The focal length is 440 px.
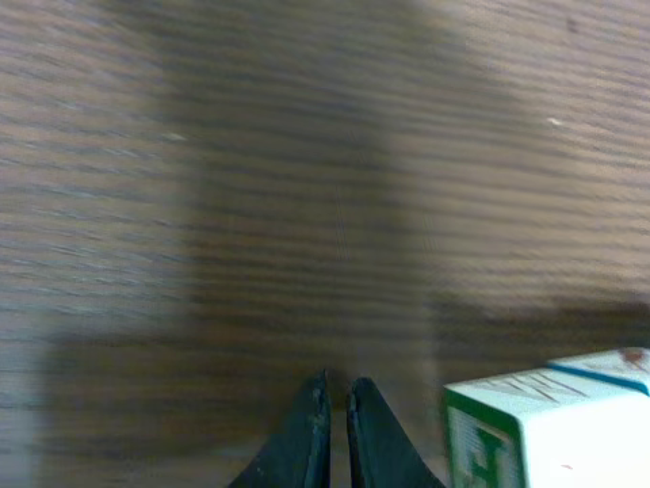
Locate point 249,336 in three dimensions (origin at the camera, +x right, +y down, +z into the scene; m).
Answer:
(-0.016, 0.020, 0.094)

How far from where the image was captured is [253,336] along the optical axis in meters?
0.094

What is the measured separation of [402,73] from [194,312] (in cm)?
7.5

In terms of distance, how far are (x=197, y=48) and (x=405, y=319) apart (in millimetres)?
77

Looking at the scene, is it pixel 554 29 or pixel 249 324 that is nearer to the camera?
pixel 249 324

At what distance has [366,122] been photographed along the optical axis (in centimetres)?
10.6

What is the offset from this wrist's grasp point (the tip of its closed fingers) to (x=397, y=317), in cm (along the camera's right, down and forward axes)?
(1.5, -1.7, 0.7)

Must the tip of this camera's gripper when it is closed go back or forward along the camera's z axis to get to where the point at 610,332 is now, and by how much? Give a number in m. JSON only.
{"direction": "forward", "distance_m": 0.021}

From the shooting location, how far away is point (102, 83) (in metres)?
0.092

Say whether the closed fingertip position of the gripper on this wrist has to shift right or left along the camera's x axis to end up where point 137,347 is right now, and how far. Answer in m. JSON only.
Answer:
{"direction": "left", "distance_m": 0.040}

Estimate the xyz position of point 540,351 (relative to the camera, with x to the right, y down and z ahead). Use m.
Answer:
(0.055, 0.028, 0.110)

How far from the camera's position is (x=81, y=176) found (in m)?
0.090

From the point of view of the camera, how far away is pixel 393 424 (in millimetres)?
70

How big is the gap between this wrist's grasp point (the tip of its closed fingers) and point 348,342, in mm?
13

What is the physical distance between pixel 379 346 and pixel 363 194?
0.035 metres

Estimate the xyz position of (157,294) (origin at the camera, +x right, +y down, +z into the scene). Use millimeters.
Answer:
(-34, 10, 91)

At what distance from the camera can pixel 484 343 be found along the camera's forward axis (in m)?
0.107

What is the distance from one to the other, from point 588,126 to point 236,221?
0.332 feet

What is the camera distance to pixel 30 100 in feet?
0.292

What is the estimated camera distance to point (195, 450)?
0.294 ft

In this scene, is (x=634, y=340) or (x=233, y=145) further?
(x=634, y=340)

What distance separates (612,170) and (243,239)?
0.105 meters

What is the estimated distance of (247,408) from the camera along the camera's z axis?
93 millimetres

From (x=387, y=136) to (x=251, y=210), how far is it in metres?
0.038
